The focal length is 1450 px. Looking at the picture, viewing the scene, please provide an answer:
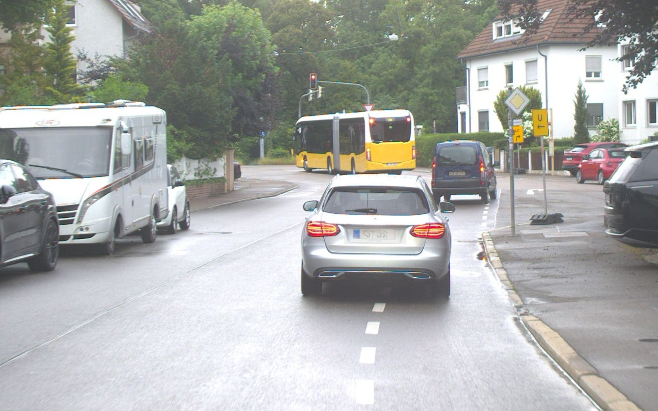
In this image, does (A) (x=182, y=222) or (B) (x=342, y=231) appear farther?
(A) (x=182, y=222)

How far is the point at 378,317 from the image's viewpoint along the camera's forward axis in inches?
616

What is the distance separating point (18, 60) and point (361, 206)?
2755 centimetres

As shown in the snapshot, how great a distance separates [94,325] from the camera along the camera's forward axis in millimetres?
14039

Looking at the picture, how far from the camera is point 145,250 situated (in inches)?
984

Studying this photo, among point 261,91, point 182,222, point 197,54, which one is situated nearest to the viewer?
point 182,222

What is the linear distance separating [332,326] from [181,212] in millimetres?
16947

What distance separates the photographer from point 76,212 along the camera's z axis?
23.8 metres

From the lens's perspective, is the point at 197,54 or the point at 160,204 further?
the point at 197,54

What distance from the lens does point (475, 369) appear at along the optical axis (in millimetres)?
11379

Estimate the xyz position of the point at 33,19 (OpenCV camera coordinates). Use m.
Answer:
(-8.90, -5.58, 43.45)

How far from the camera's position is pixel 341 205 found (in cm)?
1604

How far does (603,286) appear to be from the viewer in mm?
18120

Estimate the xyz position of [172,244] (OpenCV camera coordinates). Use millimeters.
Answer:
(-2872, 720, 26572)

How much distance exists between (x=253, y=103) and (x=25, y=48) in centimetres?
1098

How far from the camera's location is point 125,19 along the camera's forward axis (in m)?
62.3

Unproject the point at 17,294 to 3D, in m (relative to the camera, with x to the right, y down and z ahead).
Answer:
(-3.71, 1.05, 17.24)

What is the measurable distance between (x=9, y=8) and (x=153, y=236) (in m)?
15.9

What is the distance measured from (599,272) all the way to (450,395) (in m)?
10.6

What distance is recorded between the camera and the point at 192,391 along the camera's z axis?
33.3ft

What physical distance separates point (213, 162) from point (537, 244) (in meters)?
28.9

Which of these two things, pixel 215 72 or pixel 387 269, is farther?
pixel 215 72

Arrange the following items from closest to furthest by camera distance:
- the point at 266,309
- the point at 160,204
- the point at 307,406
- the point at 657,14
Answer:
the point at 307,406 → the point at 266,309 → the point at 657,14 → the point at 160,204
